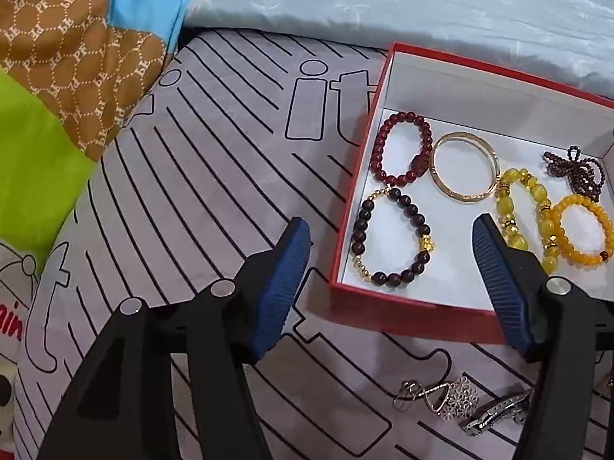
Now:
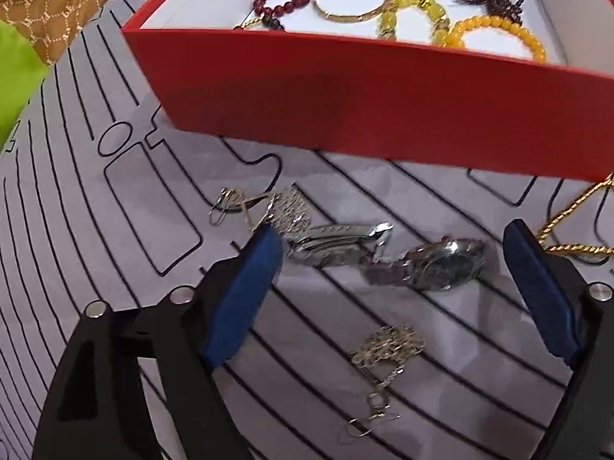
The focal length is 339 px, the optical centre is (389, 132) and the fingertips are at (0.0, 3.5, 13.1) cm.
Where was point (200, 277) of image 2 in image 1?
[398, 453]
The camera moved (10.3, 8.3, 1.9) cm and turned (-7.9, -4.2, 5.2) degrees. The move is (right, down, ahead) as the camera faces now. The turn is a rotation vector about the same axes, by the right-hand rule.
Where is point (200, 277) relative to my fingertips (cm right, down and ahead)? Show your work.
Same point in image 1: (398, 453)
Lens distortion: too large to triangulate
Depth by eye ≈ 11.3 cm
Right of the camera ≈ -7.7 cm
Down from the camera ≈ 5.9 cm
Offset = (right, down, depth) - fingertips = (-7.7, 5.9, 11.3) - (0.0, 3.5, 13.1) = (-7.7, 2.4, -1.8) cm
Would the fingertips close on that exact spot? no
